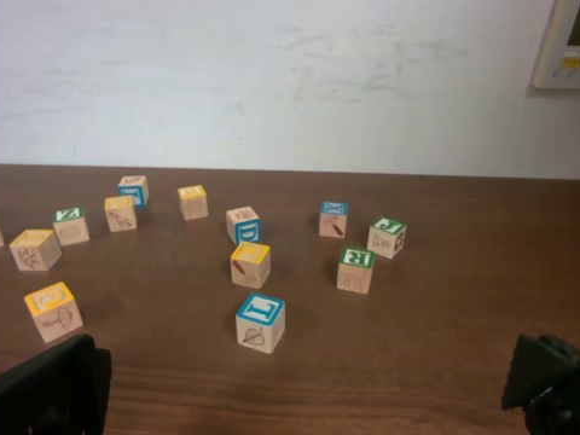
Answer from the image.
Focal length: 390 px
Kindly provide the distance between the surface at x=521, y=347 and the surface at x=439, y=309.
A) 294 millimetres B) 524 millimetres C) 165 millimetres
A
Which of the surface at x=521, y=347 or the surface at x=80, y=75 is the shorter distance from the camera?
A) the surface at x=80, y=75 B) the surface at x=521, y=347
B
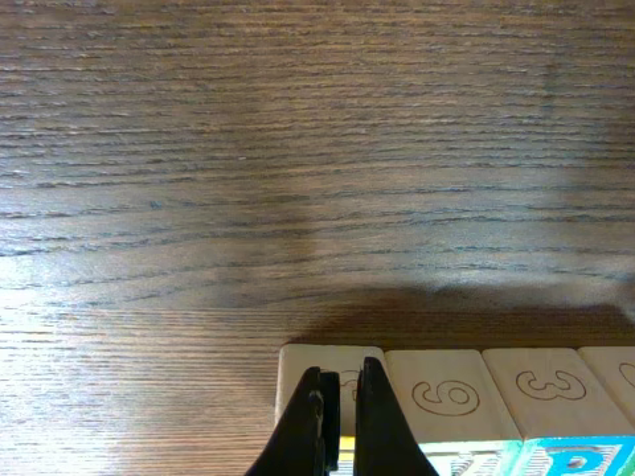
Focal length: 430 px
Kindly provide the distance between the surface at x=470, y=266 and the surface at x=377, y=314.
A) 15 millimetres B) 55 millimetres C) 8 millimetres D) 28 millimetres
D
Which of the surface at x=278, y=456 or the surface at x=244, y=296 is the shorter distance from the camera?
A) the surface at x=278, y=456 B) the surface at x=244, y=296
A
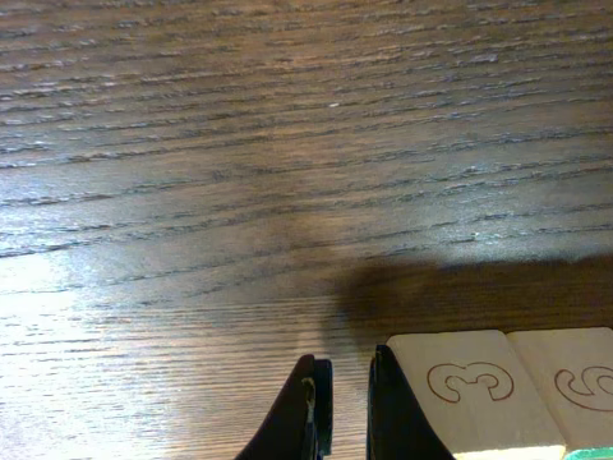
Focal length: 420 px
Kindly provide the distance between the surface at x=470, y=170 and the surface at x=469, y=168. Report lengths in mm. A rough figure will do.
1 millimetre.
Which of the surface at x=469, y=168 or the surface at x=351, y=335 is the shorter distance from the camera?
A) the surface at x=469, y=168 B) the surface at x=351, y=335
A
